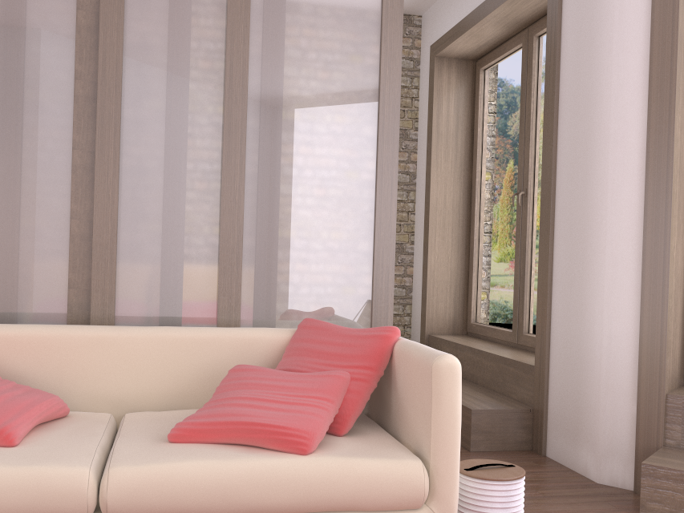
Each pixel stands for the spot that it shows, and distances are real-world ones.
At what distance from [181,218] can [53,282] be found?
612 mm

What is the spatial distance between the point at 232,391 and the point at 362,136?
1.37m

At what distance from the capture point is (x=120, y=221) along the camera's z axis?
3.05 metres

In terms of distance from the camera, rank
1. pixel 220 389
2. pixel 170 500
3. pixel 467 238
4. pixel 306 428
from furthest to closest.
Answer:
1. pixel 467 238
2. pixel 220 389
3. pixel 306 428
4. pixel 170 500

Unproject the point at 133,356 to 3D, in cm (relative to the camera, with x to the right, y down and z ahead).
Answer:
(-82, 39, 276)

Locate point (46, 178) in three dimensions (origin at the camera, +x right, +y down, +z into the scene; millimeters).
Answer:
(-1266, -335, 3026)

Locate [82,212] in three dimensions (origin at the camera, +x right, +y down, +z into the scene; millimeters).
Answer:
(-1121, -189, 3045)

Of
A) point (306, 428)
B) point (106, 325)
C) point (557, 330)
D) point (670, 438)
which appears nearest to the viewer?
point (306, 428)

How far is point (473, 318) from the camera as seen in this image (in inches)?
228

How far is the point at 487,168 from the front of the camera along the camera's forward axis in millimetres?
5655

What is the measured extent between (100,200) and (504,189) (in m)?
3.25

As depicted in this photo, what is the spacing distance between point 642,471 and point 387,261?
4.58 ft

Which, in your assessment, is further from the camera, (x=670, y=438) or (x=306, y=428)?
(x=670, y=438)

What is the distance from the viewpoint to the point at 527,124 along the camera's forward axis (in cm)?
501

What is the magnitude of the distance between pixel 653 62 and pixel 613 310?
3.88 feet

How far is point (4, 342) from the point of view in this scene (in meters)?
2.66

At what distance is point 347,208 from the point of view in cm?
323

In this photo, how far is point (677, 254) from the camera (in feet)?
11.3

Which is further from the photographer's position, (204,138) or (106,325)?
(204,138)

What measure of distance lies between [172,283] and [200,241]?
0.22 meters

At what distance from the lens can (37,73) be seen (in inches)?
119

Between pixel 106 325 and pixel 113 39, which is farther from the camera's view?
pixel 113 39

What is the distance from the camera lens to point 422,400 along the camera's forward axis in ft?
7.63
